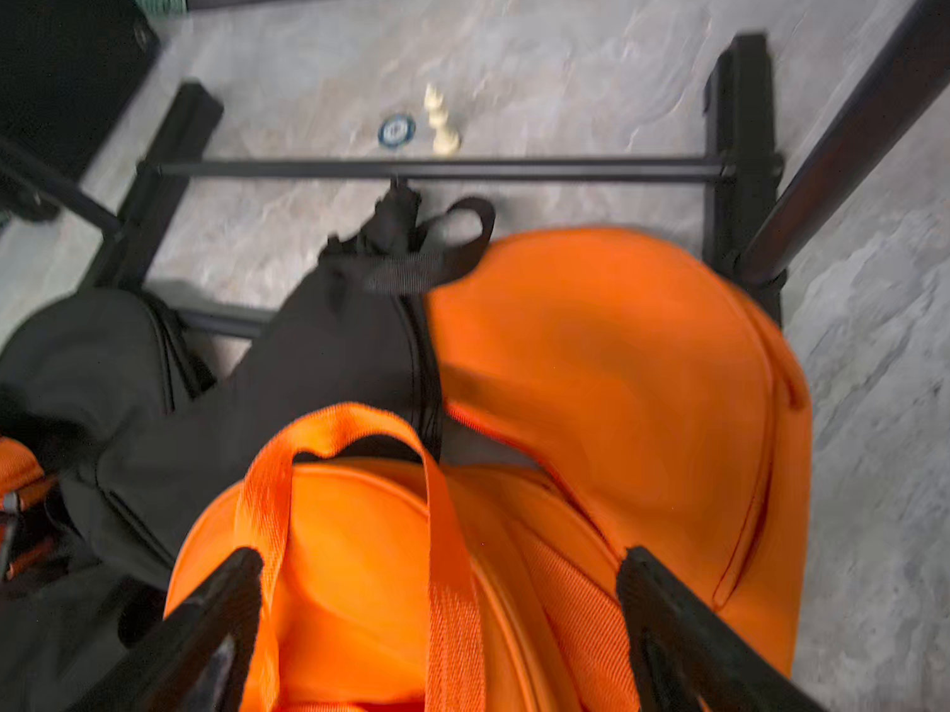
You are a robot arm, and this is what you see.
Operator: Would rotating the camera to the left push the strap @ x=329, y=430 further from the centre of view?
Robot: no
Operator: If you cut the picture in two and binned the half without the strap @ x=329, y=430, which half, left or right, did you bin?
Robot: right
Operator: Is it correct to say that the strap @ x=329, y=430 sits nearer to the camera than the blue poker chip @ x=396, y=131?
Robot: yes
Operator: A caption banner slides in from one edge of the photo. From which edge, top or bottom, must it come to cover the blue poker chip @ x=396, y=131 before the strap @ x=329, y=430?
Robot: top
